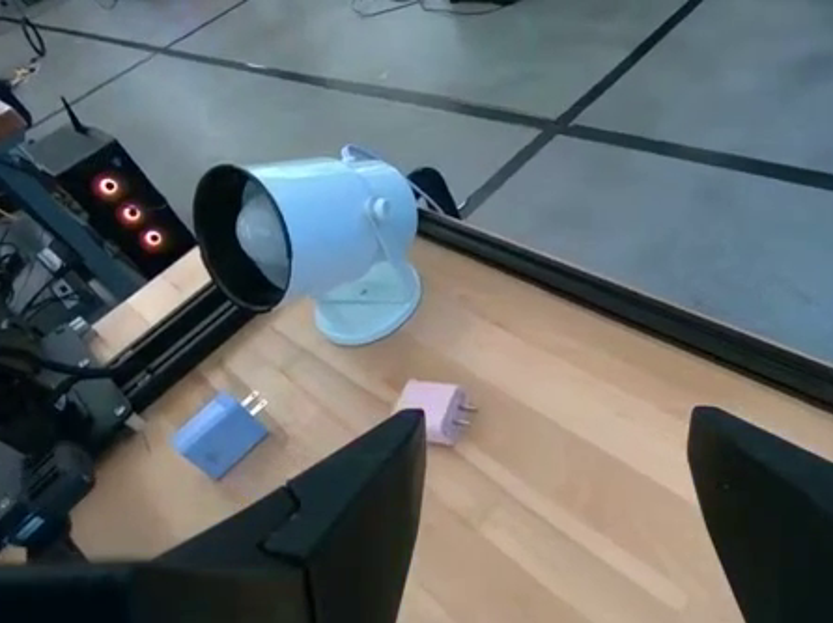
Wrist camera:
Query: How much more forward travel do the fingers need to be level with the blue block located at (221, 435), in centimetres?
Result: 31.6 centimeters
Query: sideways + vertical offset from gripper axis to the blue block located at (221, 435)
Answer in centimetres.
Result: 23.4 centimeters to the left, then 18.3 centimeters down
